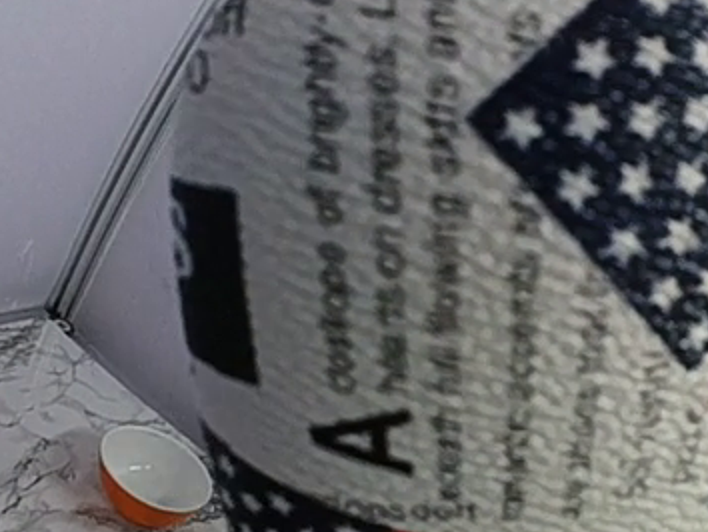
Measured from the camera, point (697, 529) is 2.2 inches away.
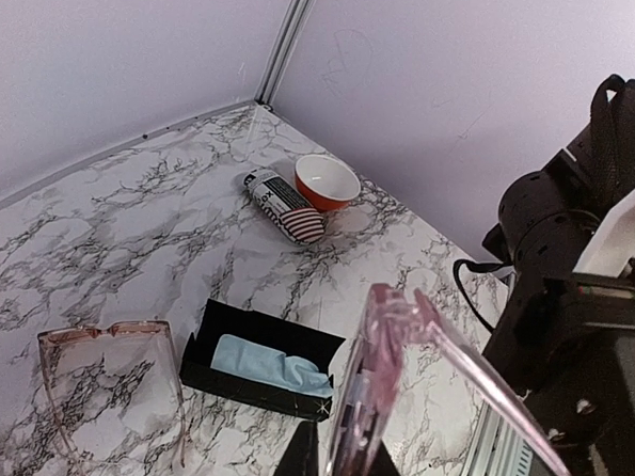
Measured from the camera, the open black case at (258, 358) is 15.2 inches away.
